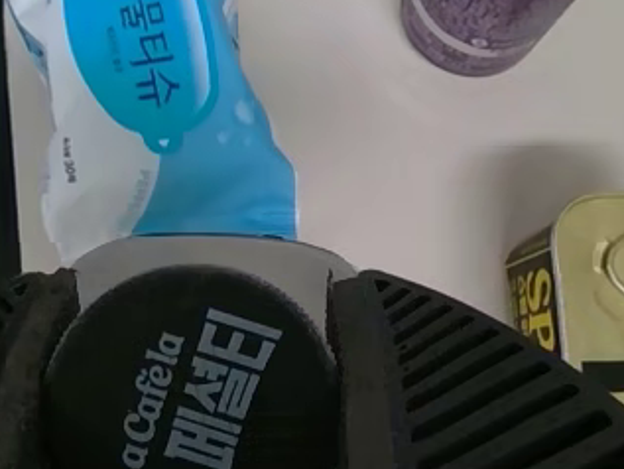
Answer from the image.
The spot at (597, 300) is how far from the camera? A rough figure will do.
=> 26 cm
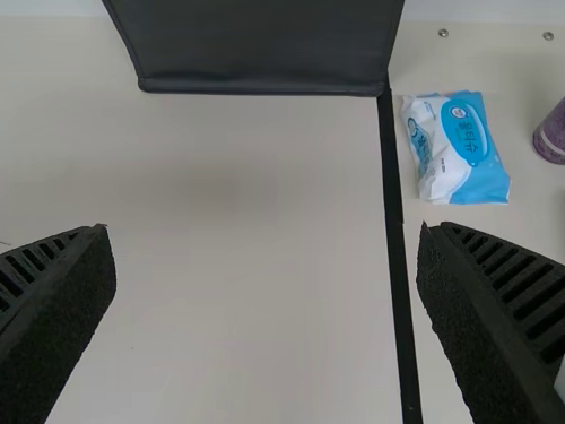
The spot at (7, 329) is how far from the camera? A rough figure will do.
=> 8 cm
